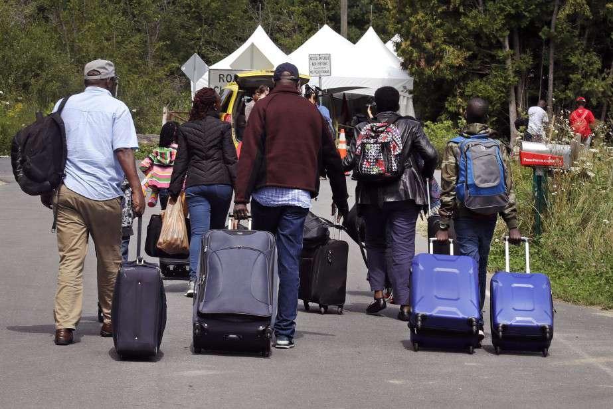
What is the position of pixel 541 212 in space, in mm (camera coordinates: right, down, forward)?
(2744, 93, 25766)

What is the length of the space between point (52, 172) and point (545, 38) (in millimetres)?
47851

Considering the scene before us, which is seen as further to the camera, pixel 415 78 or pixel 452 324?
pixel 415 78

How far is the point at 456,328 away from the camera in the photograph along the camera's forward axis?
14.8 metres

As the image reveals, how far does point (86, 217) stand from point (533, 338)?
310cm

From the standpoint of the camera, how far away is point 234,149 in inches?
756

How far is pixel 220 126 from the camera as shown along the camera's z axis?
19.1m

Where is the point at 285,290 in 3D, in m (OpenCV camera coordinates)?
(-0.14, 0.58, 14.91)

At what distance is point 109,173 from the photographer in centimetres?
1466

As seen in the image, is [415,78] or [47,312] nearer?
[47,312]

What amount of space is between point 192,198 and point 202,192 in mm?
152

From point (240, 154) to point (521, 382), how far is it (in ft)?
8.48

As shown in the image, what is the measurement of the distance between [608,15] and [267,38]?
58.9 feet

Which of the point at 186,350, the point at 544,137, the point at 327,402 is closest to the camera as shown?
the point at 327,402

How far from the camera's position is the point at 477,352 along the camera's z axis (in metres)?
15.3

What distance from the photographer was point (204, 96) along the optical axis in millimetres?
19078

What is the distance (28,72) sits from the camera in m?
65.4

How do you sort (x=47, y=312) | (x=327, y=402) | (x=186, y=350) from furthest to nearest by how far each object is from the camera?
(x=47, y=312) → (x=186, y=350) → (x=327, y=402)

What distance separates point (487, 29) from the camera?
201 feet

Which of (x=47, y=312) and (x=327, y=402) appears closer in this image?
(x=327, y=402)

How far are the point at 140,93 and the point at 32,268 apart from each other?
52.5 m

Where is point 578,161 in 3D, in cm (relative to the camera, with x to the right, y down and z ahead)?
(315, -50, 2558)

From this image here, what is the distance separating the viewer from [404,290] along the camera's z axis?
57.5 feet
